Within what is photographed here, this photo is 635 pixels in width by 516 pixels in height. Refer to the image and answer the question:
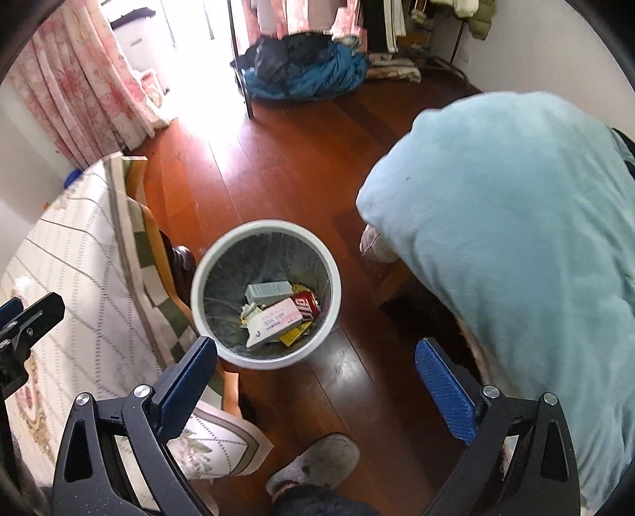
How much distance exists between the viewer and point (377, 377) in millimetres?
563

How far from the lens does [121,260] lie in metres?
0.291

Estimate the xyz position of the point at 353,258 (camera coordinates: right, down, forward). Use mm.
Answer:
(104, -30, 679)

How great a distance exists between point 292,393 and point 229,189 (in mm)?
675

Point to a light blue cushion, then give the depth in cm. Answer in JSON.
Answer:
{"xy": [516, 238], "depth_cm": 12.4}

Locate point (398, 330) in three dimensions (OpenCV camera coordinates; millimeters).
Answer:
(216, 160, 603)

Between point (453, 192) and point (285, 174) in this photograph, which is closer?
point (453, 192)

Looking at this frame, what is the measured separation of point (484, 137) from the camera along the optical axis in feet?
0.476

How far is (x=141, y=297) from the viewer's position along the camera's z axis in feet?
1.054

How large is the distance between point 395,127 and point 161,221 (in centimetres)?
102.1

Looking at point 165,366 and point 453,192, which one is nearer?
point 453,192

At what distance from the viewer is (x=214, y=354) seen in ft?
0.340

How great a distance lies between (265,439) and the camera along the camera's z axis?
329 mm

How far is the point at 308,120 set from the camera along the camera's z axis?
0.907 metres

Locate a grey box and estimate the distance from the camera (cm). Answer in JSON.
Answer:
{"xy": [268, 292], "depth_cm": 53.5}

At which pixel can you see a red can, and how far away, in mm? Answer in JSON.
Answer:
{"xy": [308, 304], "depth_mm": 464}

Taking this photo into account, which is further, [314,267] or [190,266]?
[190,266]

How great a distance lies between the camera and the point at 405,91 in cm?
102.4

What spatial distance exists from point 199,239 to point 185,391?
730 millimetres

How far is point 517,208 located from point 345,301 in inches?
20.92
